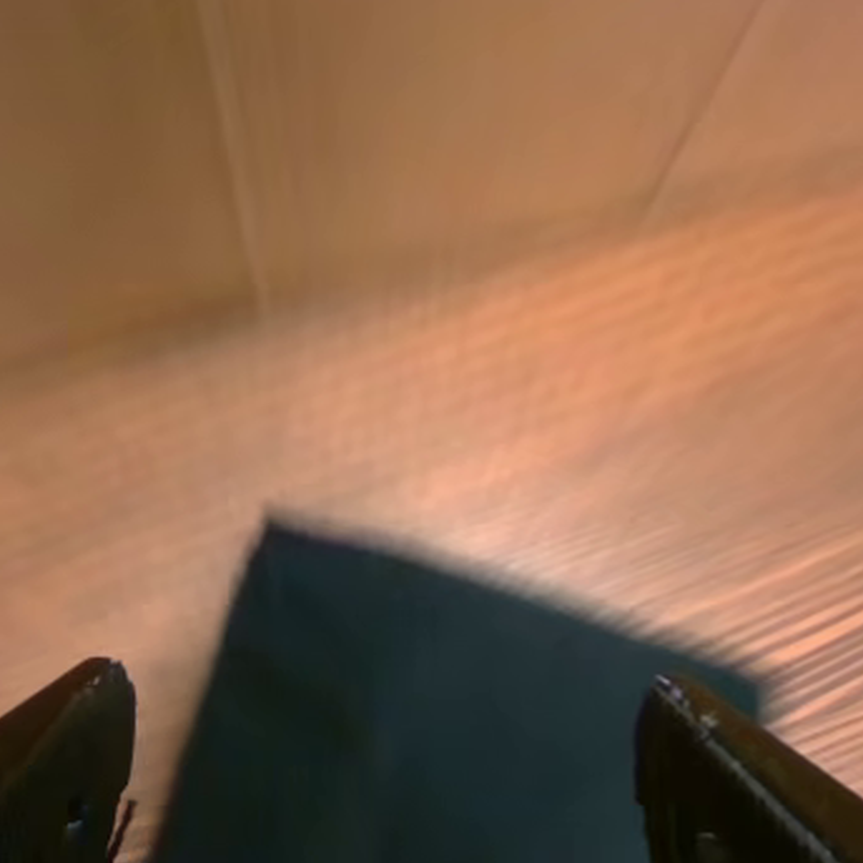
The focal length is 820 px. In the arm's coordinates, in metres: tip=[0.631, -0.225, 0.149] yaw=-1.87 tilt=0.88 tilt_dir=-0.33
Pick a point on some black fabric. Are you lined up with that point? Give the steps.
Black fabric: at (415, 738)
Where the gripper would land if lowered vertically: (366, 749)
Gap right in the picture: about 0.014 m
Gap up in the picture: about 0.003 m
Picture right, in the arm's axes = (cos(yaw), sin(yaw)) = (cos(-1.87), sin(-1.87)) = (-0.295, -0.956)
Picture up, in the arm's axes = (-sin(yaw), cos(yaw)) = (0.956, -0.295)
Move = gap right * picture right + gap up * picture up = 0.014 * (-0.295, -0.956) + 0.003 * (0.956, -0.295) = (-0.001, -0.014) m
Goal = tip + move = (0.631, -0.225) + (-0.001, -0.014) = (0.630, -0.239) m
Distance to move = sqrt((-0.001)^2 + (-0.014)^2) = 0.014 m
Lined up (within 0.02 m)? 0.014 < 0.02, so yes
